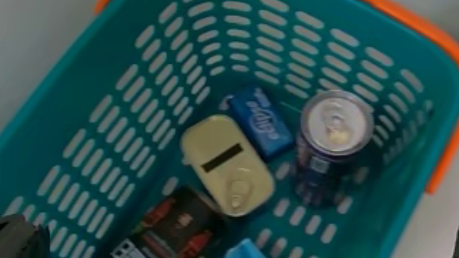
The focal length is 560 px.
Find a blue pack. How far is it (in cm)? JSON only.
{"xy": [253, 110], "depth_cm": 57.1}
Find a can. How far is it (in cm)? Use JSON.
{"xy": [338, 124], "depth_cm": 42.9}
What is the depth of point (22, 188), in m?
0.39
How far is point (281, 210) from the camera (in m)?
0.56
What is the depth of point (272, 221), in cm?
56.0
